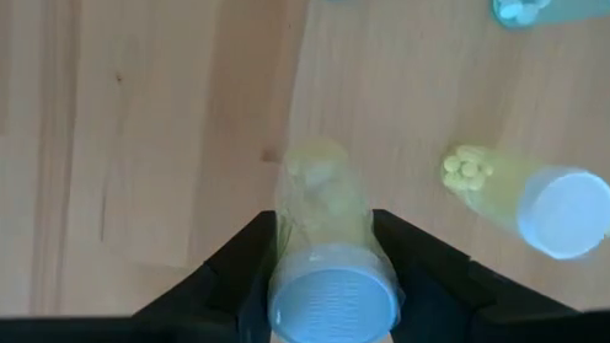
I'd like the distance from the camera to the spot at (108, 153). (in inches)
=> 12 inches.
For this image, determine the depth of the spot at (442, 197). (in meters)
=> 0.18 meters.
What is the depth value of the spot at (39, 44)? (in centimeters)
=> 27 centimeters.
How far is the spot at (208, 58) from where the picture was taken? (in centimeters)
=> 29 centimeters.
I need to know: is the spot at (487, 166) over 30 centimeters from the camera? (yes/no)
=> No.
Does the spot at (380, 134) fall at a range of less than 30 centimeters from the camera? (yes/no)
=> Yes.
